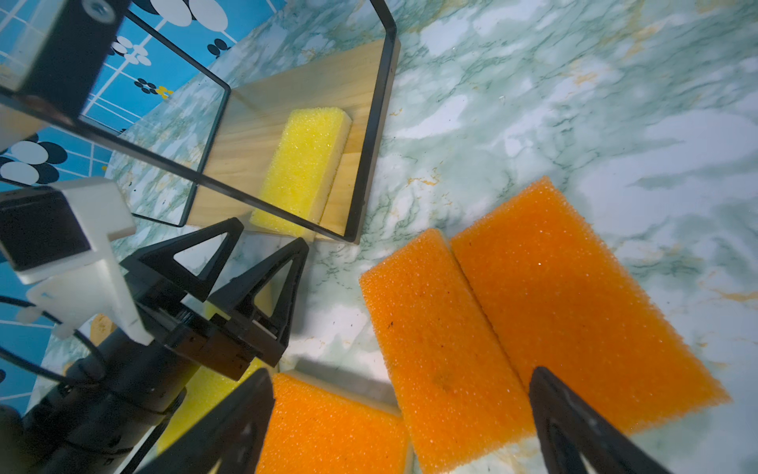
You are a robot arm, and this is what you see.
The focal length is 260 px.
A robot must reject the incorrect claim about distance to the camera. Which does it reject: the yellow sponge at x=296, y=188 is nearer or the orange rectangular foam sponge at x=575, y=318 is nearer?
The yellow sponge is nearer.
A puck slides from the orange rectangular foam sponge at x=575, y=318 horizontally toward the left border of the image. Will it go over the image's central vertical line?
Yes.
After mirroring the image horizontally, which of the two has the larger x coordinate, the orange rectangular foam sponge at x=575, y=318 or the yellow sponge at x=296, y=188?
The yellow sponge.
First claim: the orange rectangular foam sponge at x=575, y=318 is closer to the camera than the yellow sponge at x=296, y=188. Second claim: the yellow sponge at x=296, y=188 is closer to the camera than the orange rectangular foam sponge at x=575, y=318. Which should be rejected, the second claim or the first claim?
The second claim.
